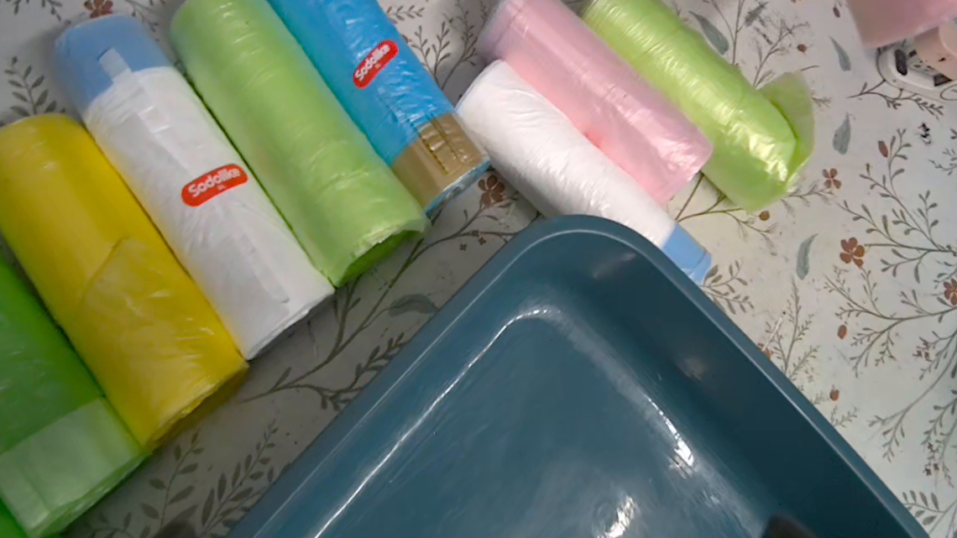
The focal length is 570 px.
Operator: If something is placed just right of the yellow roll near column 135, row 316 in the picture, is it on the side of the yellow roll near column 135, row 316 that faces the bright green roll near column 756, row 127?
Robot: yes
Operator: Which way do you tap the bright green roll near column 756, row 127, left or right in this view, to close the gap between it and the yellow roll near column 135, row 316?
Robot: left
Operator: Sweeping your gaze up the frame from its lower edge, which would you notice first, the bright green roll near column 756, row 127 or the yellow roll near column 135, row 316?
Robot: the yellow roll
